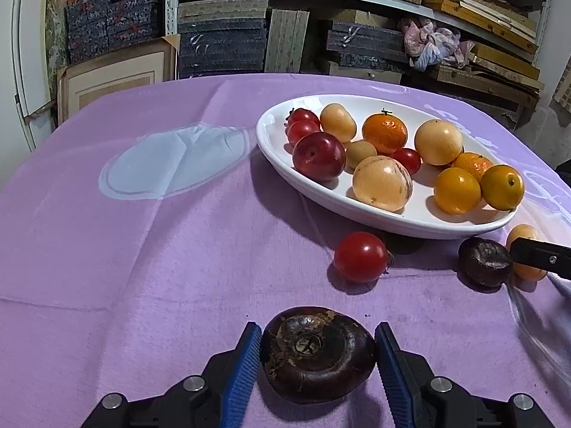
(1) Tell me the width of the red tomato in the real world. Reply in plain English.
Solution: My estimate is 1.2 in.
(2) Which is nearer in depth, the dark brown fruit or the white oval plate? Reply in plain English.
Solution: The dark brown fruit.
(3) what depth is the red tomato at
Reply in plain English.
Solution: Maybe 6.3 in.
